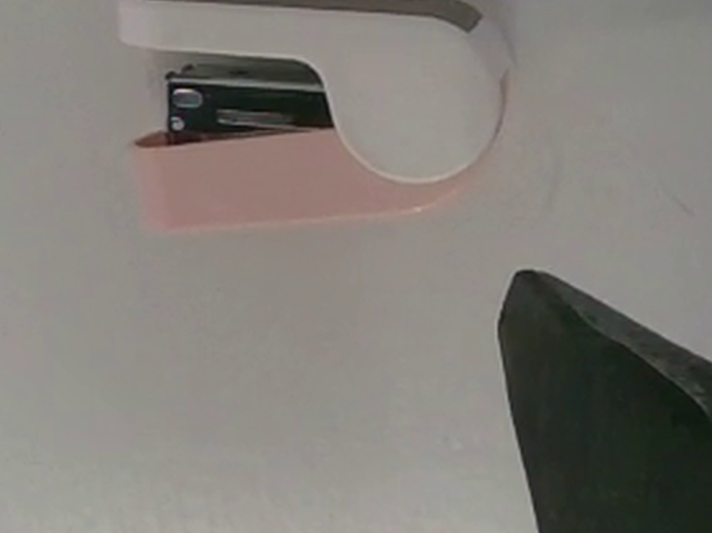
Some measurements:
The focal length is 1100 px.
What's the distance to the point at (19, 195) from the camera position? I'd estimate 22 centimeters.
Give me the depth of the point at (445, 475). Around 22 centimeters.
Could you tell me how far apart the point at (238, 161) and the point at (445, 475) really are? It's about 8 centimeters.
Where along the depth axis is the point at (238, 161), counting from the camera? 18 centimeters.
Looking at this photo, what's the depth of the point at (98, 394)? Around 23 centimeters.
